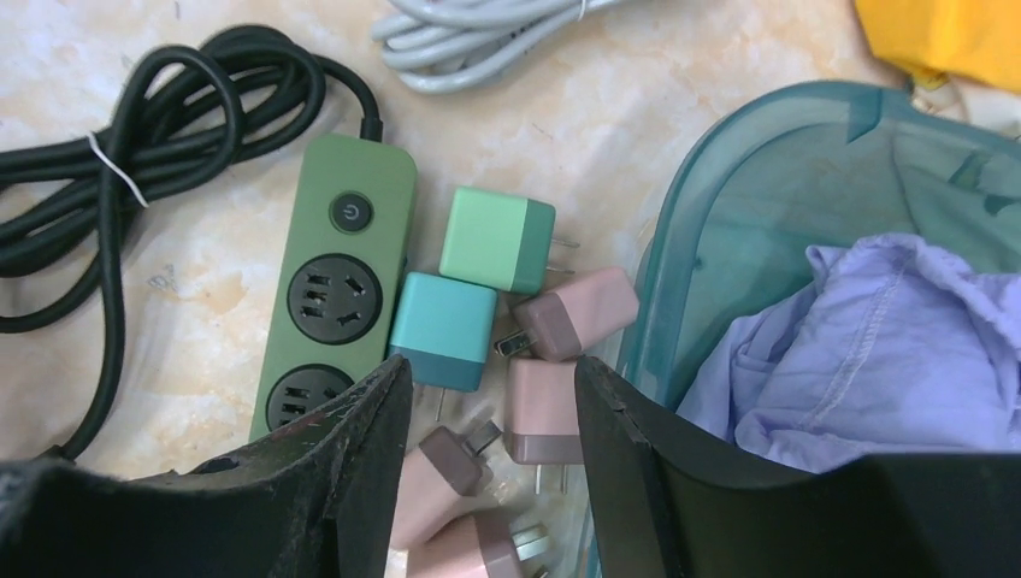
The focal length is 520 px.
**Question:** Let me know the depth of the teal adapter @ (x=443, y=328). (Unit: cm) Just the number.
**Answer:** 21.8

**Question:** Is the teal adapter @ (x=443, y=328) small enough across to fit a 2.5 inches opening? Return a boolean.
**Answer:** true

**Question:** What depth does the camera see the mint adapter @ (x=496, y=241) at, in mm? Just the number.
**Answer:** 223

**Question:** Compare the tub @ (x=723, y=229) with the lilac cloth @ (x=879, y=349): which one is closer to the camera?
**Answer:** lilac cloth

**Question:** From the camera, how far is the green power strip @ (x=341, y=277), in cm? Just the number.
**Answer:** 20.7

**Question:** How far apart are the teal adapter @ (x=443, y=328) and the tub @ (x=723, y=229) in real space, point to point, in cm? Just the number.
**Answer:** 15.2

